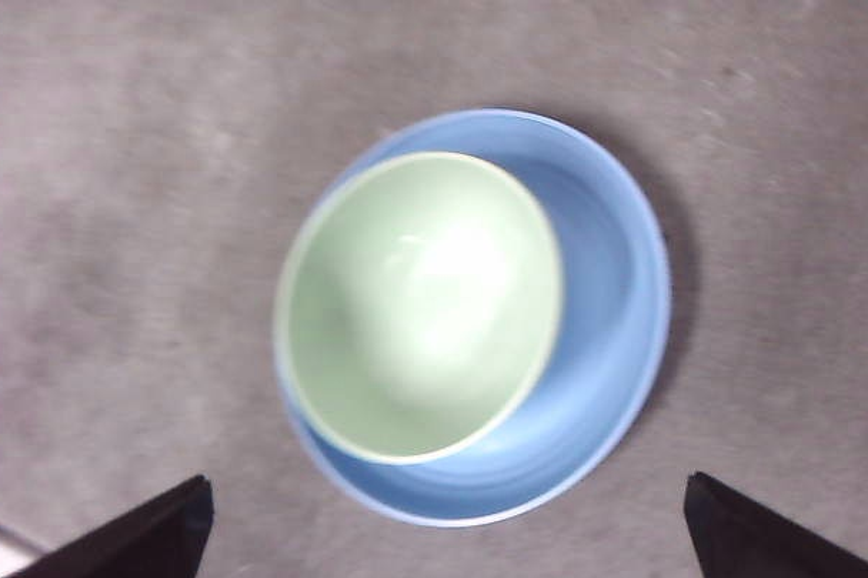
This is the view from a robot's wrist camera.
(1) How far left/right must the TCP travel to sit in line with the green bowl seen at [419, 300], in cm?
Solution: For the green bowl: 1.6 cm to the left.
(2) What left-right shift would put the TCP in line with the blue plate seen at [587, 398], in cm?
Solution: From here, 6.3 cm to the right.
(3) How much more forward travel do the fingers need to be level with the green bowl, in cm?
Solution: That'd be 21.9 cm.
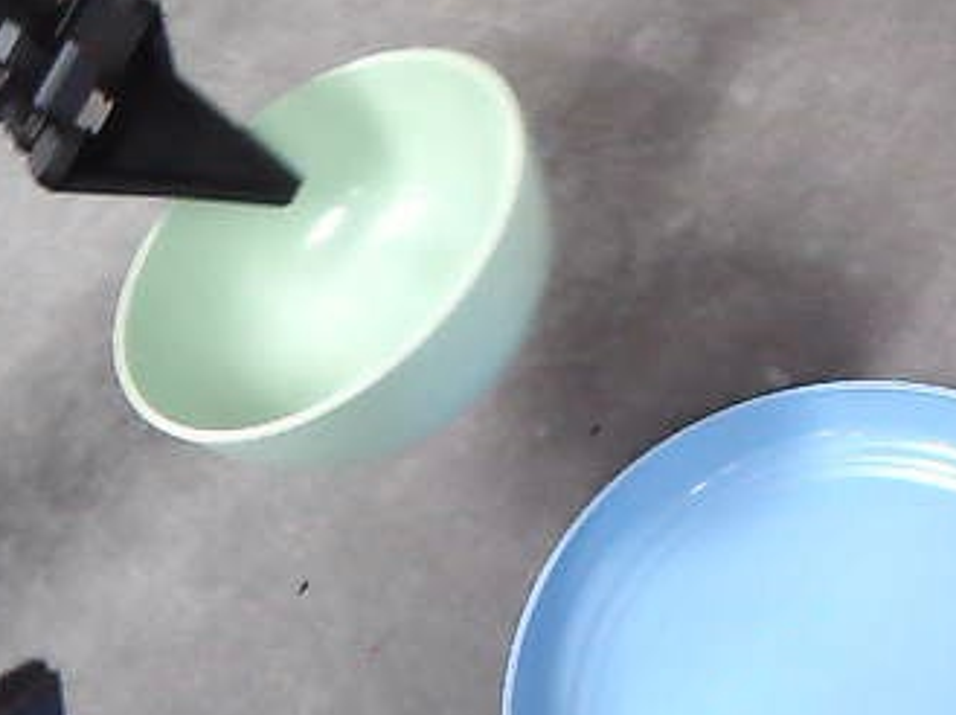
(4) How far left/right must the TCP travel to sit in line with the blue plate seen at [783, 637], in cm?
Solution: For the blue plate: 7.2 cm to the right.
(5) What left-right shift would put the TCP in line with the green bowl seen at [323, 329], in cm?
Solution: From here, 7.3 cm to the left.
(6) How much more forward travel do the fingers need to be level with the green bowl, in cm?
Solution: That'd be 30.6 cm.
